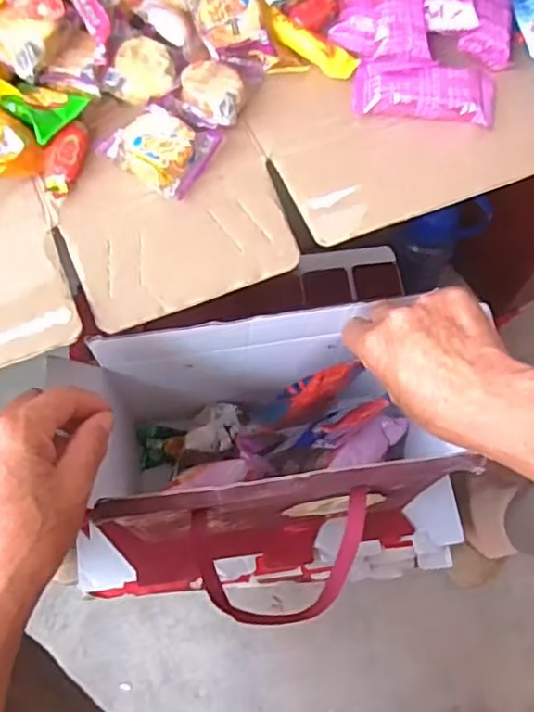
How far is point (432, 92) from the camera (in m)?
0.424
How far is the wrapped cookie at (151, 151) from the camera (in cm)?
40.8
